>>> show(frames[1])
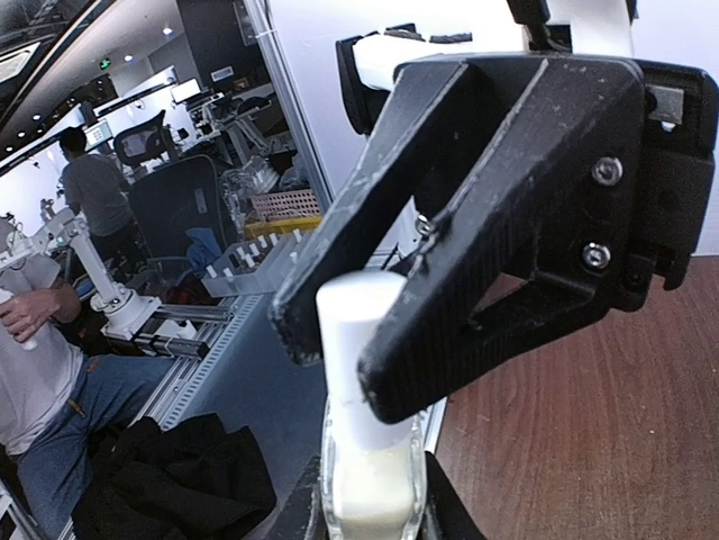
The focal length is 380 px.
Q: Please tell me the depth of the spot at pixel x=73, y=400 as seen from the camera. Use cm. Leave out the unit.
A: 71.1
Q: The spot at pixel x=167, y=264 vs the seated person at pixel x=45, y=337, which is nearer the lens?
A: seated person at pixel x=45, y=337
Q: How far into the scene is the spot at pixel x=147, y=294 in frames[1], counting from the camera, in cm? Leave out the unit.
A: 132.2
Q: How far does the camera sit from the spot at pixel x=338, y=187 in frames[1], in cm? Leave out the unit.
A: 79.3
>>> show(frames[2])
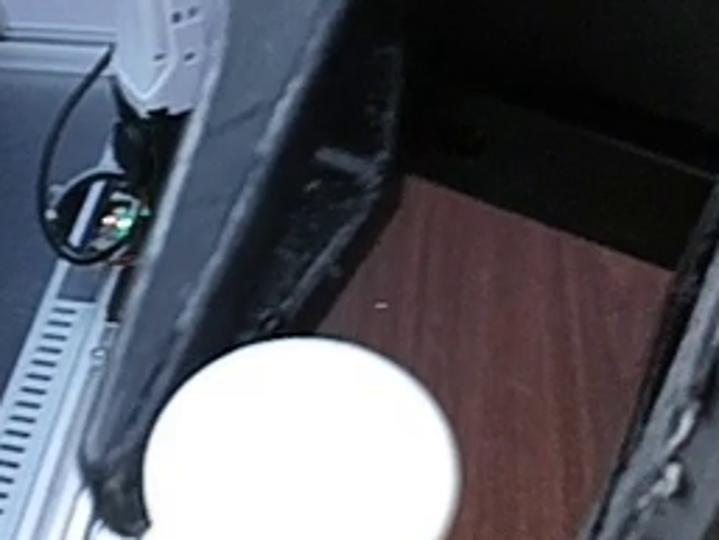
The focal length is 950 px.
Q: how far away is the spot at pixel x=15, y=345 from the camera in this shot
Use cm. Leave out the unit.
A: 60.9
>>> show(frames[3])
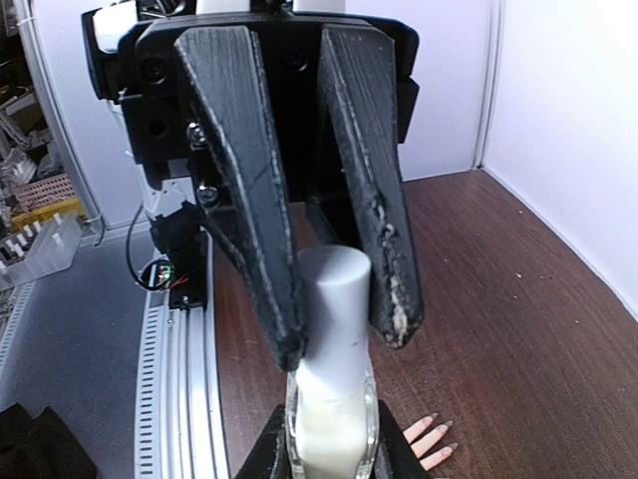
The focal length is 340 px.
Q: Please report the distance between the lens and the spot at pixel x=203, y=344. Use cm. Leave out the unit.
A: 47.2
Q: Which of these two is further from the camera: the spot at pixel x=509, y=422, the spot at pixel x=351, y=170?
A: spot at pixel x=509, y=422
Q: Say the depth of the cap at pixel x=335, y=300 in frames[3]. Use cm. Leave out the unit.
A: 5.9
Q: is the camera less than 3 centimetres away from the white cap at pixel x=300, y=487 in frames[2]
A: No
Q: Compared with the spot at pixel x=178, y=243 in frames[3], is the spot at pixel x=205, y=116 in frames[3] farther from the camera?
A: No
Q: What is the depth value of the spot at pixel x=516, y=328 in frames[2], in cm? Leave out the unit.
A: 63.4
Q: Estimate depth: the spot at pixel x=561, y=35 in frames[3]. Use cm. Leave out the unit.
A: 48.5
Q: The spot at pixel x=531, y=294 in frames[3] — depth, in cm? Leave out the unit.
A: 50.0
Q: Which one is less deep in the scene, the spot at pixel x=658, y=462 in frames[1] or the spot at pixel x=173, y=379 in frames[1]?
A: spot at pixel x=658, y=462 in frames[1]
